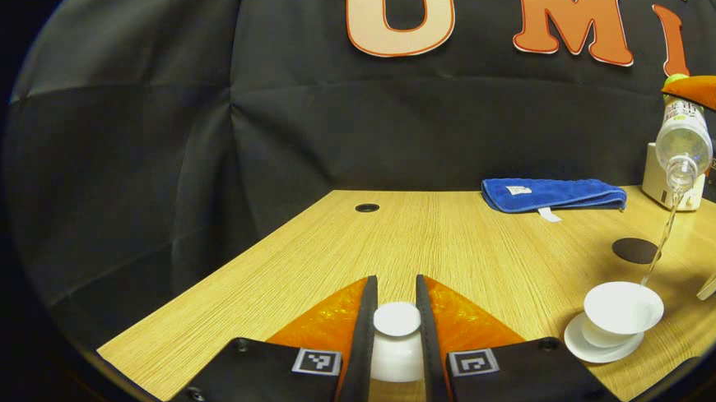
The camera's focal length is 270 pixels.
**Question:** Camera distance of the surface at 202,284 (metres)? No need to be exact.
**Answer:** 0.31 metres

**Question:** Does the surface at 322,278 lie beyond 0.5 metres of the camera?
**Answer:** No

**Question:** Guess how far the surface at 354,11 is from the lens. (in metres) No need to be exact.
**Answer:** 0.51 metres

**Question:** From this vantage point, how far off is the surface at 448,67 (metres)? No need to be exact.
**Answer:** 0.53 metres

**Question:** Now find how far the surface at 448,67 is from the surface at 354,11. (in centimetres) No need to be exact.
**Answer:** 30 centimetres

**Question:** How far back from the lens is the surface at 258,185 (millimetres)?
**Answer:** 746 millimetres

